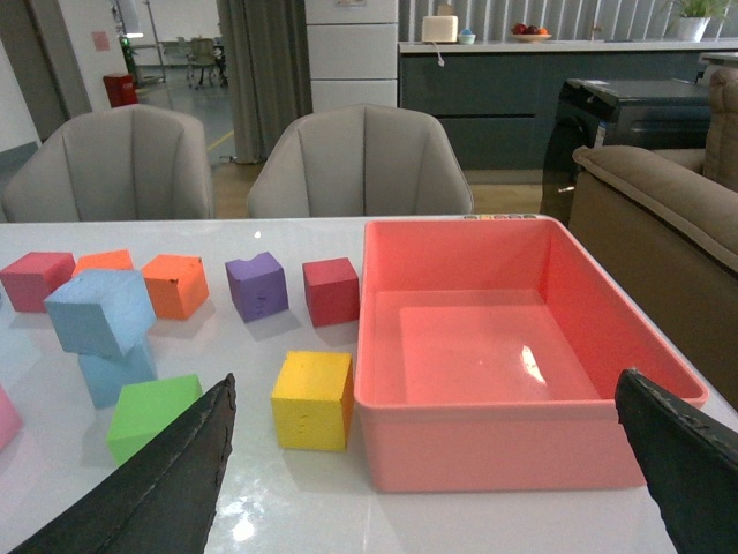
1. Report the depth value at the pink bin seen at (507, 347). Use inches.
20.4
2. I'd like the distance from the camera to the spot at (78, 411). Use inches.
17.8
3. What's the z-distance of the spot at (62, 311) from the camera (inches)?
15.5
4. How far away does the spot at (128, 515) sit from the point where this was shot (inches)?
2.5
